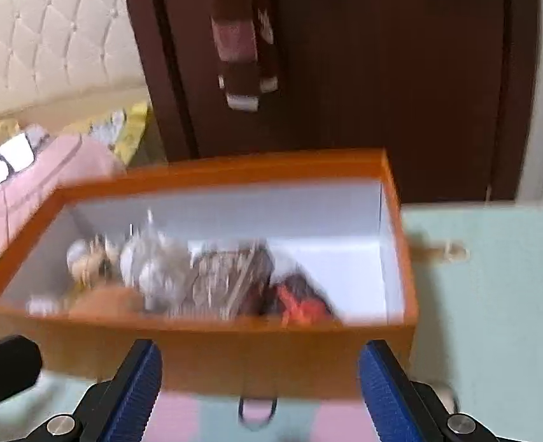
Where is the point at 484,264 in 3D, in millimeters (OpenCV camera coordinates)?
(144, 27, 236)

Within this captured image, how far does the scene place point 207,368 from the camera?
16.3 centimetres

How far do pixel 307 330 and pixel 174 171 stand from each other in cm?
15.8

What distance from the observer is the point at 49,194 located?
263 millimetres

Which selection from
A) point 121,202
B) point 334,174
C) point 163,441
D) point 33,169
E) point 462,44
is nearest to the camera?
point 163,441

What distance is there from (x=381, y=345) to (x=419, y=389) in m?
0.022

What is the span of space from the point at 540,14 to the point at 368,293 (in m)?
0.704

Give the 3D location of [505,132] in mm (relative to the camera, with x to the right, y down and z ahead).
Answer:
(487, -190, 698)

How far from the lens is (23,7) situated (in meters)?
0.697

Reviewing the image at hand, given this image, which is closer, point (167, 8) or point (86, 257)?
point (86, 257)

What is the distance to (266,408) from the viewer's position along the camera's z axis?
17.9cm

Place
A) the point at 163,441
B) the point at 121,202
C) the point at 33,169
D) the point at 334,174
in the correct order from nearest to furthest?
the point at 163,441 < the point at 334,174 < the point at 121,202 < the point at 33,169

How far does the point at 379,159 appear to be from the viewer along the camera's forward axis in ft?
0.743

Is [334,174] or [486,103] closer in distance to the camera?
[334,174]

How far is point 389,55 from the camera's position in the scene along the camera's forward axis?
675mm

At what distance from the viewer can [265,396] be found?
177 millimetres

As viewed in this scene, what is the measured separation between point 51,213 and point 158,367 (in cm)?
20.8

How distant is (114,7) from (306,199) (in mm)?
709

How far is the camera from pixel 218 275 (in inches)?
7.72

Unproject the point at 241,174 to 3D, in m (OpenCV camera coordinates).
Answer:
(-0.019, -0.029, 0.247)

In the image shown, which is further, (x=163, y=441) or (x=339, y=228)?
(x=339, y=228)

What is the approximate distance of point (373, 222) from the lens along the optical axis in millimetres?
253

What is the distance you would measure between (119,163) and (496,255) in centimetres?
68.2
